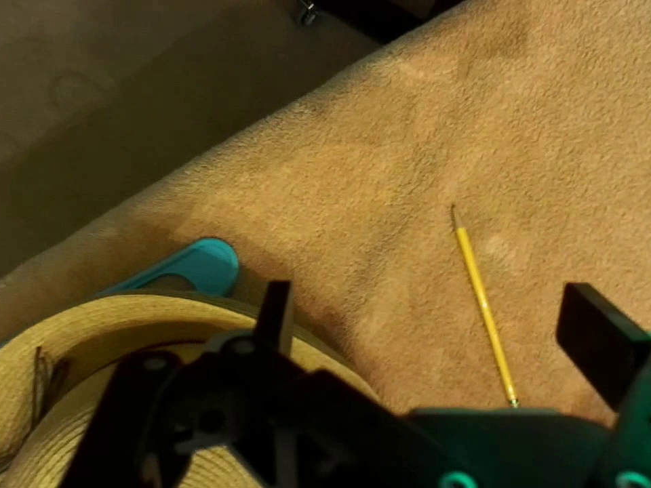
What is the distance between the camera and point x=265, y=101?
105.8 cm
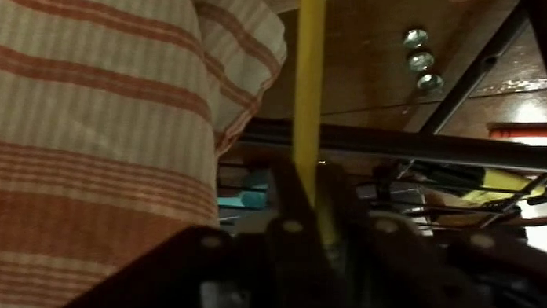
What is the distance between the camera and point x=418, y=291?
10.1 cm
